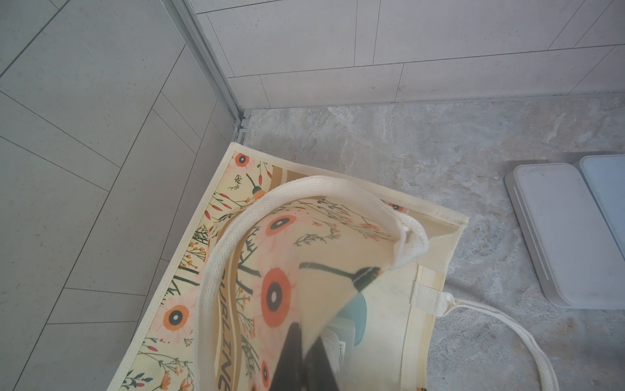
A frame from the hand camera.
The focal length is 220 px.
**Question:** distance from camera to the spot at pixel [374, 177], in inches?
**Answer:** Its depth is about 17 inches.

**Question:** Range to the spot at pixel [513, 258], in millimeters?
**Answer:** Maybe 331 millimeters.

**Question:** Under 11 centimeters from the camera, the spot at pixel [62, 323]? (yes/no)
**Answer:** no

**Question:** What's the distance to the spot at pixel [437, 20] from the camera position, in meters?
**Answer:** The camera is 0.36 meters from the spot at pixel [437, 20].

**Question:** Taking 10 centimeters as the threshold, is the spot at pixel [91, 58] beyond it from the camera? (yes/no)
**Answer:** yes

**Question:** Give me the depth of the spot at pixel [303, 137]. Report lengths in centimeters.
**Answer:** The spot at pixel [303, 137] sits about 49 centimeters away.

